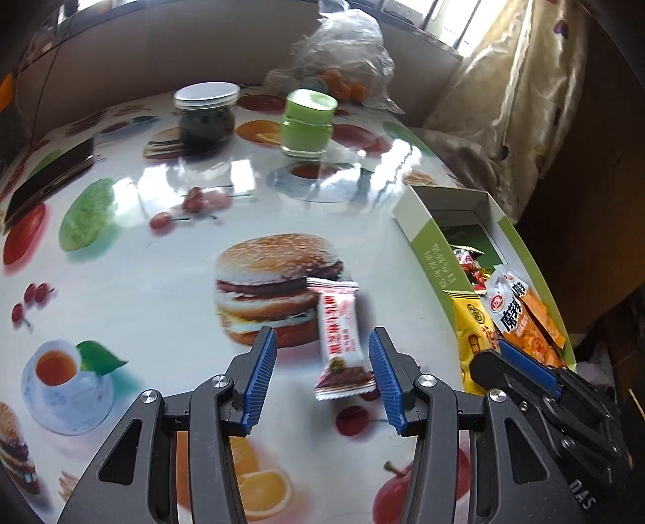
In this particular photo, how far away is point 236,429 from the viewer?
0.204 feet

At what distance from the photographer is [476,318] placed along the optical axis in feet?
0.37

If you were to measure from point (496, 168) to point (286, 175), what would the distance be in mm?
572

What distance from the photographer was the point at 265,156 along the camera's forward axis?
0.757 ft

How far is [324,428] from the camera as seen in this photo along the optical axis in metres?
0.12

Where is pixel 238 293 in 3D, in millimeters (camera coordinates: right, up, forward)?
(-52, -14, 149)

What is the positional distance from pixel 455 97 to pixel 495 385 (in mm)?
708

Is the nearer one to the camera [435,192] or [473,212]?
[435,192]

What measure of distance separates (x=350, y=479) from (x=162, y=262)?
18.3 cm

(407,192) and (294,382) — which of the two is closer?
(294,382)

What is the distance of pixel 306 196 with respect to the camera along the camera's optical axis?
0.692 feet

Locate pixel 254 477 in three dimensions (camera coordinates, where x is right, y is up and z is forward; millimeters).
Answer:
(-35, -111, 95)

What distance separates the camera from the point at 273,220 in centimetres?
18.7

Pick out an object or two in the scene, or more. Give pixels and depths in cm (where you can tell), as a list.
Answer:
- dark jar (206,114): 19.2 cm
- clear plastic bag (346,53)
- desk (160,290): 13.6 cm
- green jar (308,122): 20.7 cm

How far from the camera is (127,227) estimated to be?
0.493 feet

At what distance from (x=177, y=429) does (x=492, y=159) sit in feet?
2.42

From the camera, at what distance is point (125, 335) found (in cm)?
11.4
